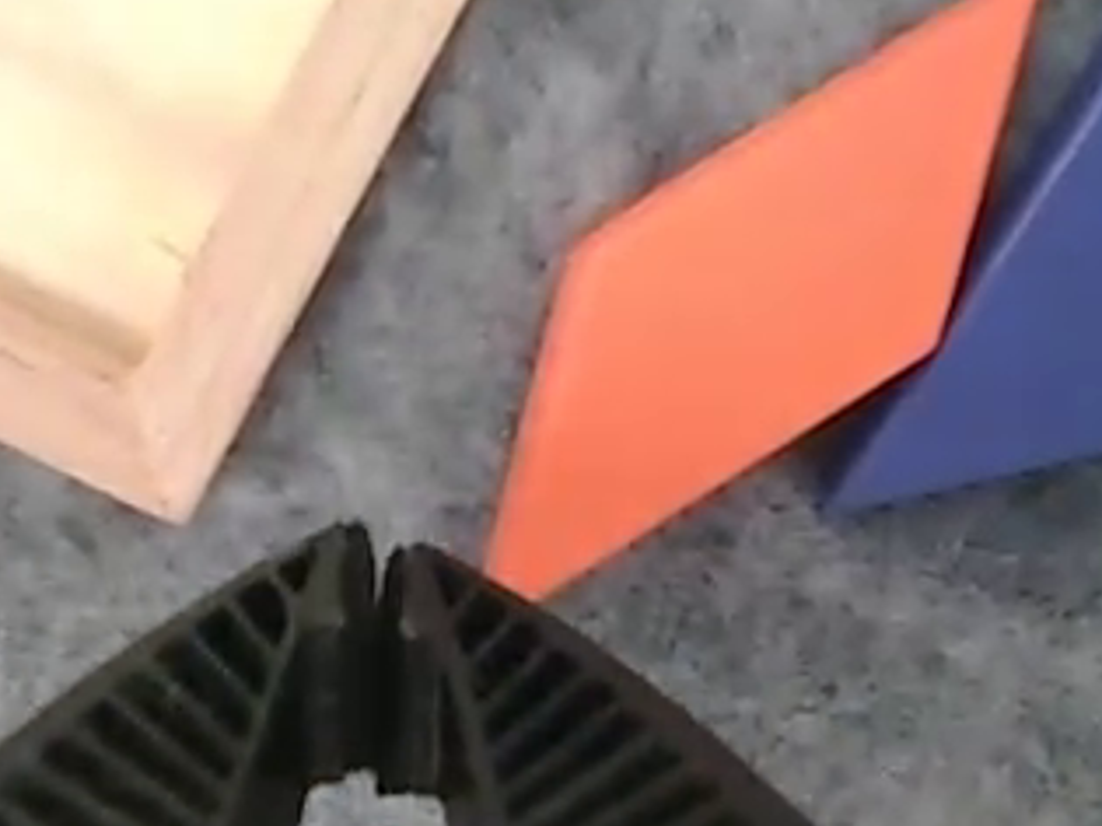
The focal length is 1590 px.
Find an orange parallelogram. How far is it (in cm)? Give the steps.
Location: (785, 278)
Edges: (694, 164), (845, 405)
Span in the image = sqrt((845 - 694)**2 + (405 - 164)**2) = 284 px
Actual span ~ 2.6 cm
Distance = focal length * actual span / span in the image = 1590 * 2.6 / 284 = 14.6 cm
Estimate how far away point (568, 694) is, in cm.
10.6
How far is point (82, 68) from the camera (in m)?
0.14
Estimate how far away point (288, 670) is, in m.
0.11
